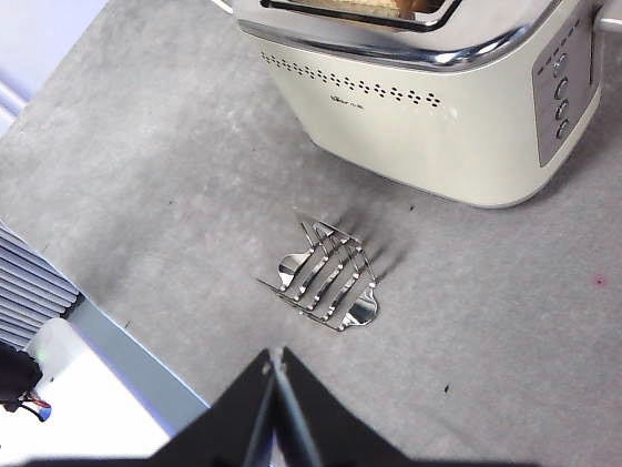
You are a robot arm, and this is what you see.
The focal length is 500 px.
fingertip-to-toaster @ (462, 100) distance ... 24.5 cm
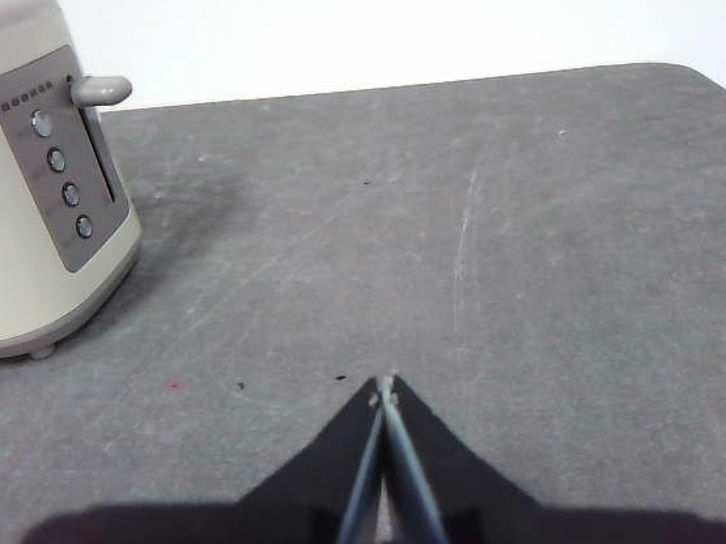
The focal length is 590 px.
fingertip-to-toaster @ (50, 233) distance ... 27.4 cm
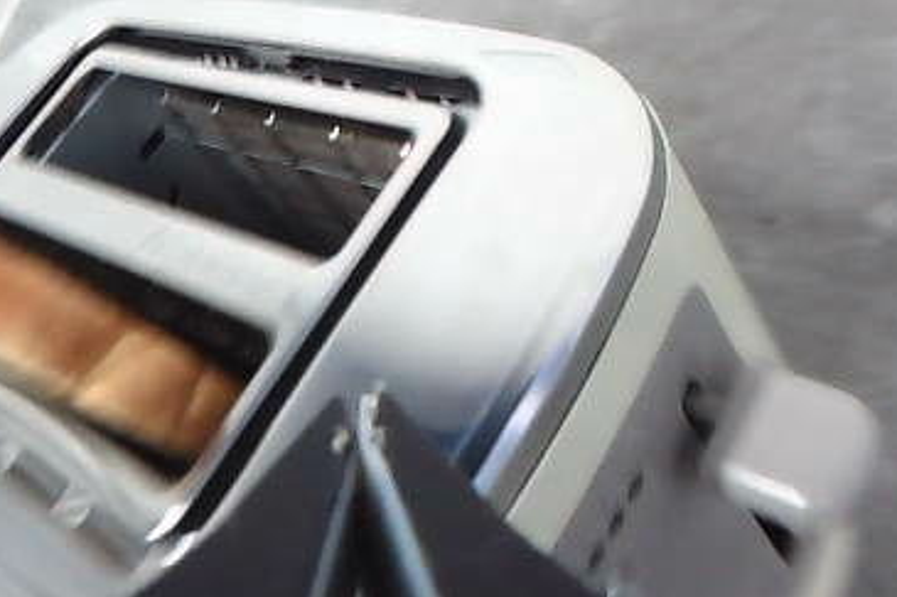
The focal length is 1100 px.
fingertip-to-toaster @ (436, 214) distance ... 9.6 cm
